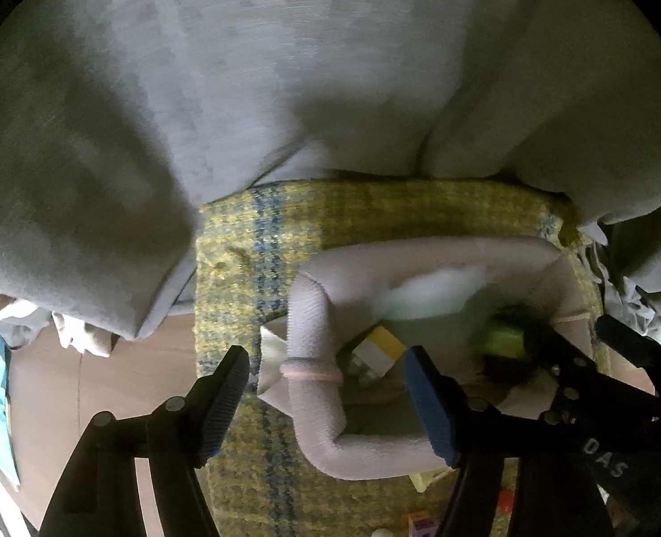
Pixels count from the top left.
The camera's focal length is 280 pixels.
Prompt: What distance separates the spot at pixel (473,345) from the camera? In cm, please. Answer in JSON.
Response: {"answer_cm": 20.9}

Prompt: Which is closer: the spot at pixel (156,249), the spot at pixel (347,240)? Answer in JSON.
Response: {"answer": "spot at pixel (156,249)"}

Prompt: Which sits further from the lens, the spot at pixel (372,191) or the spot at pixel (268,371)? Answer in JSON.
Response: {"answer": "spot at pixel (372,191)"}

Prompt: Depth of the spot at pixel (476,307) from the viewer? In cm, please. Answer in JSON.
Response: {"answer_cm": 21.5}

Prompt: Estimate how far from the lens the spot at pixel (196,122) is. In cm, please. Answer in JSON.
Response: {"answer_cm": 15.8}

